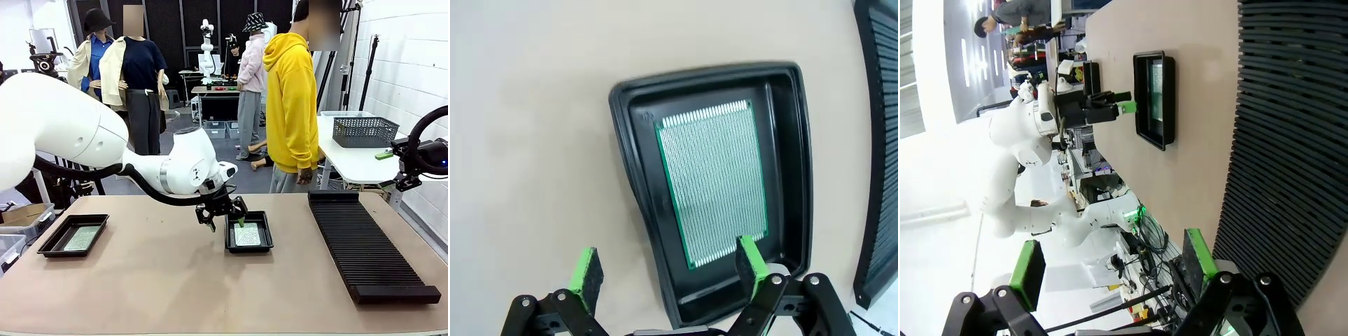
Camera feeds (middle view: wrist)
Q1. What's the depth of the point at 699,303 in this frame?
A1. Roughly 194 mm

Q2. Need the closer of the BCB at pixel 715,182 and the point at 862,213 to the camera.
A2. The BCB at pixel 715,182

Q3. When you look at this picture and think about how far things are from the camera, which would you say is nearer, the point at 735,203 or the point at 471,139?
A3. The point at 471,139

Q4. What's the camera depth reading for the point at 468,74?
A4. Roughly 116 mm

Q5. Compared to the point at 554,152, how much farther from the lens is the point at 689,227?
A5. Roughly 38 mm

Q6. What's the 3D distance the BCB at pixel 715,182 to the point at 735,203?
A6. Roughly 27 mm

